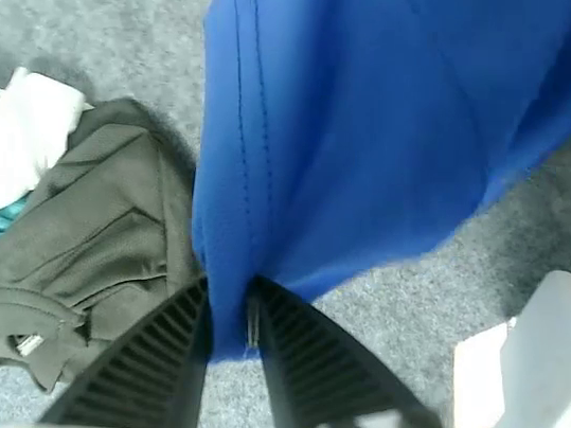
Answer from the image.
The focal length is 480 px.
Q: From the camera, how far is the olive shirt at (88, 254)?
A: 22.1 centimetres from the camera.
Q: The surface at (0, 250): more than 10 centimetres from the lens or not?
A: yep
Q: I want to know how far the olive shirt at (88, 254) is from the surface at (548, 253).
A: Around 19.4 centimetres, point to point.
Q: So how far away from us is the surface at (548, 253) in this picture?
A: Its depth is about 18.4 centimetres.
